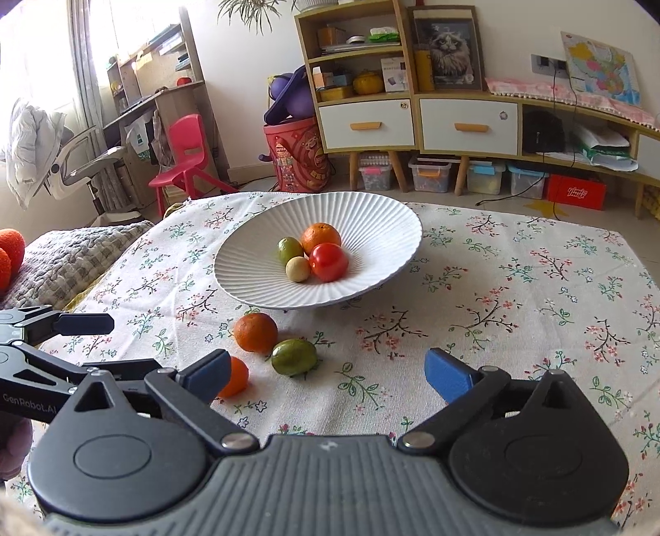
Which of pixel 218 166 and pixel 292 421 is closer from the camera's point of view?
pixel 292 421

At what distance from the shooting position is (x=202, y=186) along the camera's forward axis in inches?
61.05

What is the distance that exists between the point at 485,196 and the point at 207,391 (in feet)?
4.118

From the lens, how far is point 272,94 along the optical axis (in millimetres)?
1160

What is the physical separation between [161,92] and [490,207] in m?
1.704

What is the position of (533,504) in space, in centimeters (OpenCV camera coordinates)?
(3.4, 3.7, 3.1)

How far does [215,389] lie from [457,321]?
203 millimetres

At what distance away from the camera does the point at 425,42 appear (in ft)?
3.070

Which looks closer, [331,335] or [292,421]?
[292,421]

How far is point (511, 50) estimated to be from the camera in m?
0.824

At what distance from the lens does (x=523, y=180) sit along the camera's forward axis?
0.995 m

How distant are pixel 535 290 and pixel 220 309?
318 mm

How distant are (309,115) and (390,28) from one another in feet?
1.676

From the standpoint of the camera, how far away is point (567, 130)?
803mm

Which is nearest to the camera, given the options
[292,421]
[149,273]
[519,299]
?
[292,421]

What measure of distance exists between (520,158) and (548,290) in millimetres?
943

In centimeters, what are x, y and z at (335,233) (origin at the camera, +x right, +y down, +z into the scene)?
(0.8, -4.9, 31.8)

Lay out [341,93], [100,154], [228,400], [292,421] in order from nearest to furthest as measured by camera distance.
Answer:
1. [292,421]
2. [228,400]
3. [341,93]
4. [100,154]

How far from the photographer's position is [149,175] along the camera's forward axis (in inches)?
72.10

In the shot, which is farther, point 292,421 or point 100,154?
point 100,154

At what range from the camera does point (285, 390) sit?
217 mm

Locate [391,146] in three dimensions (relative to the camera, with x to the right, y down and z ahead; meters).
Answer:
(0.245, -0.517, 1.093)

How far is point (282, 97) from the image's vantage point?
1102 millimetres
